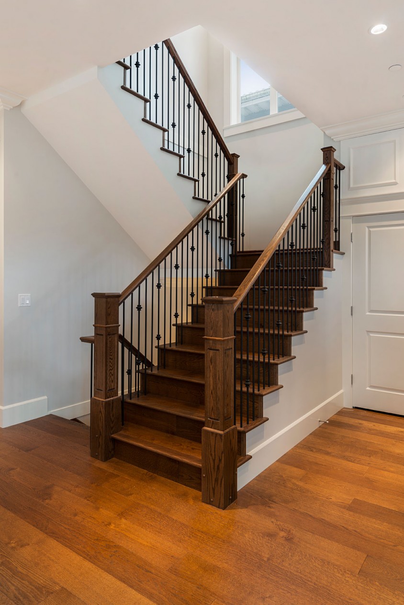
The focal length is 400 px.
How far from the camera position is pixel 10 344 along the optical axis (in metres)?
3.32

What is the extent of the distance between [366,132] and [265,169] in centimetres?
139

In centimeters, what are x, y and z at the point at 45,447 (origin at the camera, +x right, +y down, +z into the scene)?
(-112, 104, 288)

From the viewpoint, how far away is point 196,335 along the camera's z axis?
11.3ft

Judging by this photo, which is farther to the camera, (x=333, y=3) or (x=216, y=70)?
(x=216, y=70)

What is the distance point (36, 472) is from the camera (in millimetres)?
2516

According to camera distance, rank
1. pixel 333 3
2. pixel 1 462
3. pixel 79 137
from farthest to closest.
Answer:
1. pixel 79 137
2. pixel 1 462
3. pixel 333 3

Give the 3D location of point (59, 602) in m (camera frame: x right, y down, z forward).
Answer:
(-0.53, 1.12, 1.50)

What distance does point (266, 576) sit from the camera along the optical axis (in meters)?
1.64

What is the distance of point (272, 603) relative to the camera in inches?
59.0

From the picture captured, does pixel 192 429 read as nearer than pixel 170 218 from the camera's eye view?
Yes

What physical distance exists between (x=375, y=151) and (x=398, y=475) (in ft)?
8.93

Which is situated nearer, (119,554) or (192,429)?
(119,554)

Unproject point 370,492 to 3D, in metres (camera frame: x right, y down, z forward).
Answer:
(0.97, 1.10, 2.32)

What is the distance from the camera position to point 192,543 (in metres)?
1.84

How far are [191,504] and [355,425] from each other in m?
1.85

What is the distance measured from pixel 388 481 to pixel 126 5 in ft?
10.2

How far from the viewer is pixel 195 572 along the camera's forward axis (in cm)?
166

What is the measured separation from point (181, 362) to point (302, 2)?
2464 mm

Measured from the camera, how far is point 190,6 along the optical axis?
7.25ft

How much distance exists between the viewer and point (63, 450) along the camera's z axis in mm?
2834

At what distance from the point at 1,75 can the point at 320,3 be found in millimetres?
2240

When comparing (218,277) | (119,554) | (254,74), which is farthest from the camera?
(254,74)
